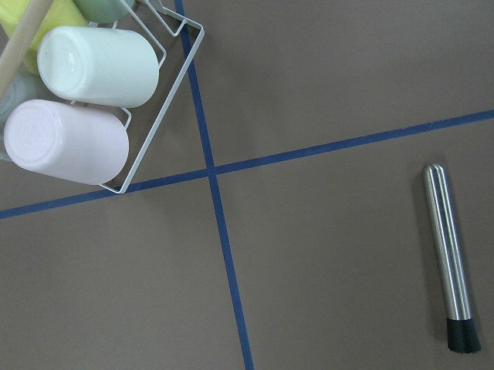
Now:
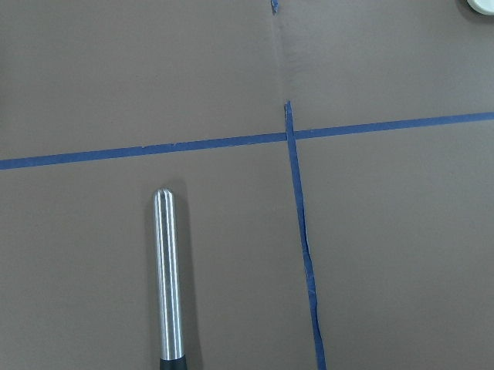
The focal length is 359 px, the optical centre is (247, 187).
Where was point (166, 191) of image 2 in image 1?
[437, 166]
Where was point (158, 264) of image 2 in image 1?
[435, 233]
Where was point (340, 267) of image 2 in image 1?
out of view
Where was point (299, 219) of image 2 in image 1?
out of view
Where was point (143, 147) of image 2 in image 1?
[403, 129]
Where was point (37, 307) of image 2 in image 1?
[330, 276]
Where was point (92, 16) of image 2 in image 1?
[345, 18]
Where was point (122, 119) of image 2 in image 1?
[382, 105]
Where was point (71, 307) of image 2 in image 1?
[358, 274]
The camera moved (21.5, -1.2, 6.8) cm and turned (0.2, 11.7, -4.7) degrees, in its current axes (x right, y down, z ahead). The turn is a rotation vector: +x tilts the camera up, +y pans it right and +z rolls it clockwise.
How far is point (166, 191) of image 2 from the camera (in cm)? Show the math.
Same point in image 1: (437, 166)
Lens distortion: small
Corrected for the turn = (437, 166) rotated by (-0.2, -11.7, 4.7) degrees = (352, 180)
Disparity in x = 352 − 166 = 186 px
Pixels from centre = 352 − 247 = 105 px
Depth = (focal length × move right − pixels from centre × move ahead) ÷ disparity = (359 × 21.5 − 105 × 6.8) ÷ 186 = (7718.5 − 714) ÷ 186 = 7004.5 ÷ 186 = 37.7 cm
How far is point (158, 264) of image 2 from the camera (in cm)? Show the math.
Same point in image 1: (435, 233)
Lens distortion: small
Corrected for the turn = (435, 233) rotated by (-0.2, -11.7, 4.7) degrees = (346, 242)
Disparity in x = 346 − 158 = 188 px
Pixels from centre = 346 − 247 = 99 px
Depth = (focal length × move right − pixels from centre × move ahead) ÷ disparity = (359 × 21.5 − 99 × 6.8) ÷ 188 = (7718.5 − 673.2) ÷ 188 = 7045.3 ÷ 188 = 37.5 cm
